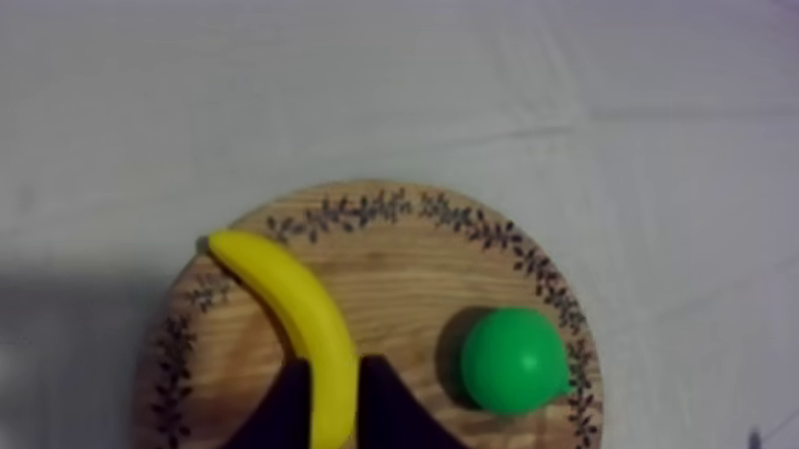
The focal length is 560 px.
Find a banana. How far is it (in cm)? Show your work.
Pixel: (259, 260)
Edges: (253, 233), (347, 438)
Size in the image = √((347 - 253)² + (438 - 233)²) = 226 px
True size ≈ 12.9 cm
Distance from the camera = focal length · true size / size in the image = 560 · 12.9 / 226 = 32.0 cm
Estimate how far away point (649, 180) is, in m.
0.436
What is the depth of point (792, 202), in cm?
48.7
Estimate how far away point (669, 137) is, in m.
0.455
